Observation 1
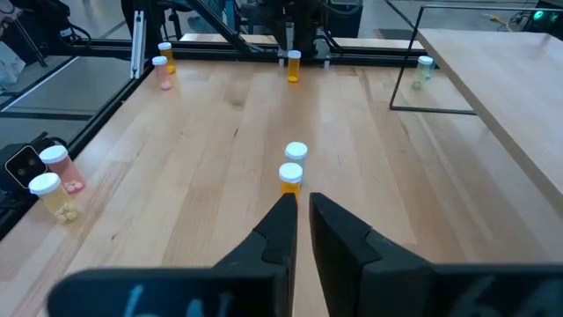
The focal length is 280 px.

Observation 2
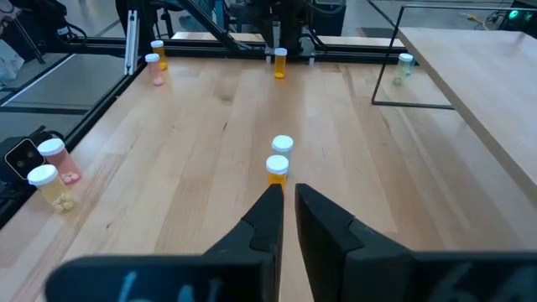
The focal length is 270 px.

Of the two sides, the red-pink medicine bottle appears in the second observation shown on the left.
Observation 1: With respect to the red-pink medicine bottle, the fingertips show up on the right side of the frame.
